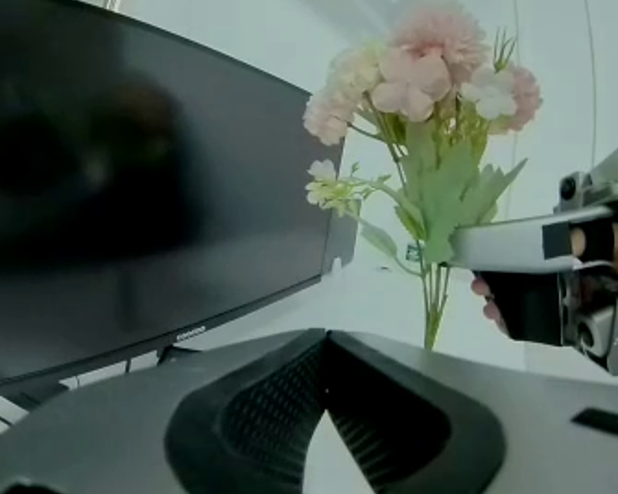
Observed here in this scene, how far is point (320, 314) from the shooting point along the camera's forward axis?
26.02 inches

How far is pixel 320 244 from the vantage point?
556 millimetres

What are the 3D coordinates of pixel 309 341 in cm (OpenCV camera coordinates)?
(0.0, 3.5, 10.3)

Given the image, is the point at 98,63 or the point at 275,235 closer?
the point at 98,63

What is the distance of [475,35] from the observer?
0.104 meters

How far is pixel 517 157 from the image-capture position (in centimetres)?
82.9

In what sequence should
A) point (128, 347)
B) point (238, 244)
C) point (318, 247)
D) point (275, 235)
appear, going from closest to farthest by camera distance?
point (128, 347) < point (238, 244) < point (275, 235) < point (318, 247)

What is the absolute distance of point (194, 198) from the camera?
30.1 centimetres

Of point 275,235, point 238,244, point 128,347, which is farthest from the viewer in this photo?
point 275,235

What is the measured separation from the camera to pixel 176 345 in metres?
0.461

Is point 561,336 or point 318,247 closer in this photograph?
point 561,336

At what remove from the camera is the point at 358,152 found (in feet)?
2.966

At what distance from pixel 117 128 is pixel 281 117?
0.216 meters

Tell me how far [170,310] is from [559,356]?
118.5 cm

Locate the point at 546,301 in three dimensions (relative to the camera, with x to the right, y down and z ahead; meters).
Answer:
(0.161, 0.044, 0.156)

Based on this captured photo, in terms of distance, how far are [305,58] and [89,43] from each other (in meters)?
0.610

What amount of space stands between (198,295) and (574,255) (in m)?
0.378

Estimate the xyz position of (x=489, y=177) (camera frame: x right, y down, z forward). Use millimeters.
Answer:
(111, -40, 147)

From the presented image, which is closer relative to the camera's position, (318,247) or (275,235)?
(275,235)

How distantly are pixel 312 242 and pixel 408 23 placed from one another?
43.4cm

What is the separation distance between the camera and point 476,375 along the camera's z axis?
70mm

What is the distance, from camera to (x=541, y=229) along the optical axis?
0.123 m

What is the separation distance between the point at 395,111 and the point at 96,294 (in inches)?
12.09
